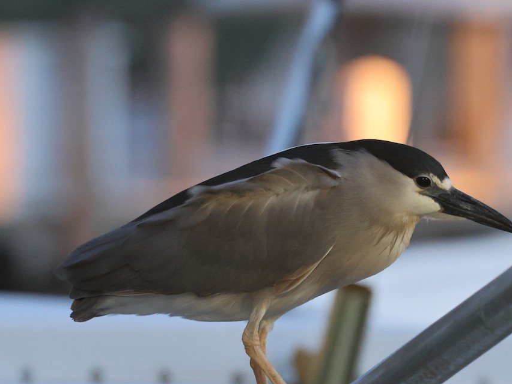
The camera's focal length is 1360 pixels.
| camera-to-bird at pixel x=268, y=243 distance | 138 centimetres. |
